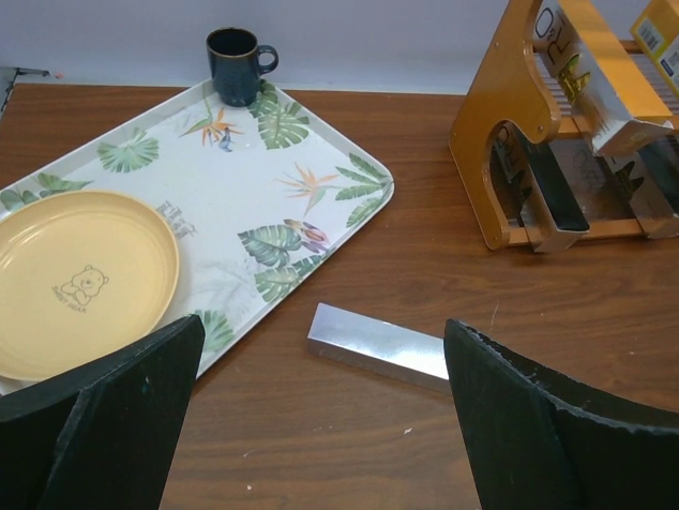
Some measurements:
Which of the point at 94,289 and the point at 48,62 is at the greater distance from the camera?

The point at 48,62.

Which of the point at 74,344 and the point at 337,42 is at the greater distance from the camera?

The point at 337,42.

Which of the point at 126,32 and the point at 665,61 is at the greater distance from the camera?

The point at 126,32.

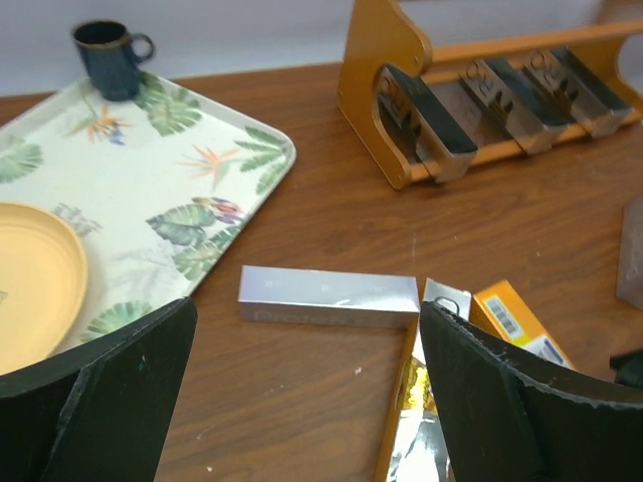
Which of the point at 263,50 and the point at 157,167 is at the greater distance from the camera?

The point at 263,50.

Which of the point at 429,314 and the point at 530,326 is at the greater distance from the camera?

The point at 530,326.

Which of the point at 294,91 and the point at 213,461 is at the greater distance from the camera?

The point at 294,91.

